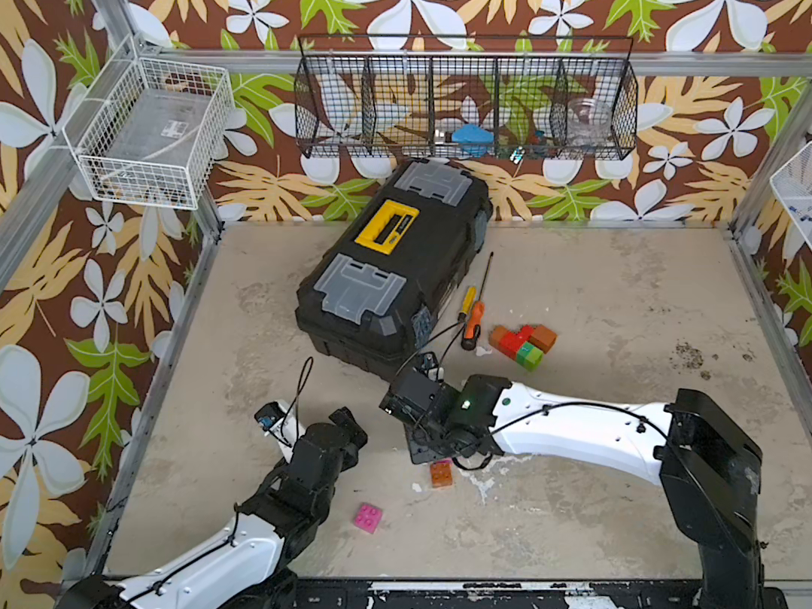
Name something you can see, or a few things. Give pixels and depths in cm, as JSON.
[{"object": "red long lego brick", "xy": [512, 342], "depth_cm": 102.4}, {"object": "orange handled screwdriver", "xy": [475, 318], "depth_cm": 105.7}, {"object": "yellow handled screwdriver", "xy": [469, 296], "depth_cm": 109.2}, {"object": "magenta lego brick", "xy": [367, 517], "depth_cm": 82.5}]
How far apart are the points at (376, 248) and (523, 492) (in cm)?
46.5
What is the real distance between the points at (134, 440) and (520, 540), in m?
0.682
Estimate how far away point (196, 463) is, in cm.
89.7
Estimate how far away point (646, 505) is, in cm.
85.8
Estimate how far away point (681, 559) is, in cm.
81.1
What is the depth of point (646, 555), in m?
0.810
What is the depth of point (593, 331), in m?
1.062
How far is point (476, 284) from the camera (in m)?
1.127
